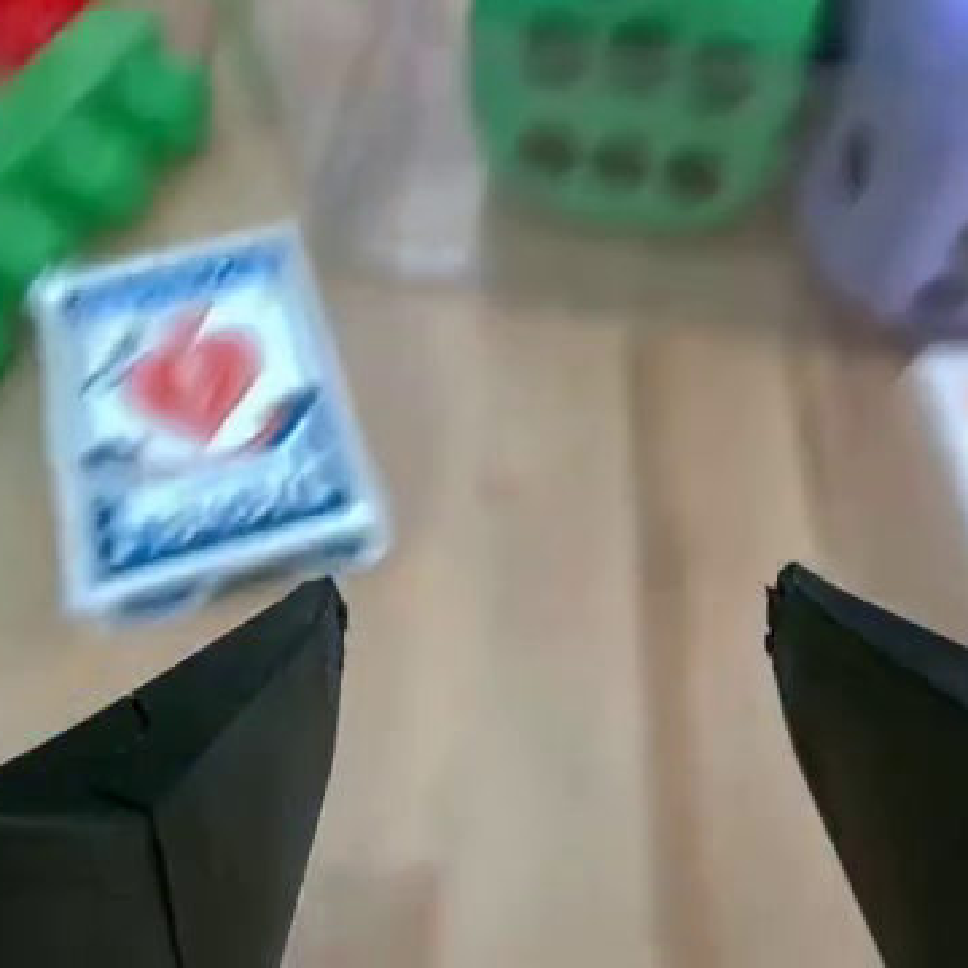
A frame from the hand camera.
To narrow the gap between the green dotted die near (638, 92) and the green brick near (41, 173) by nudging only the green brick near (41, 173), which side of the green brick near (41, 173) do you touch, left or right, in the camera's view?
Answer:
left
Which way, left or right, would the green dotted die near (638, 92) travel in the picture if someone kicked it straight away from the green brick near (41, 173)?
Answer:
right
